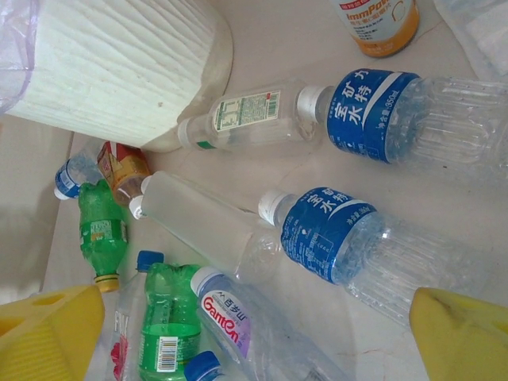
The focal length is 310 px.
Q: Would shifting the gripper slightly leftward, as seen by the camera, bring it nearer to the green bottle located at column 103, row 228?
A: yes
Q: Hit the green bottle located at column 103, row 228 from its left side, as seen in the image: would it move toward the picture's middle?
A: yes
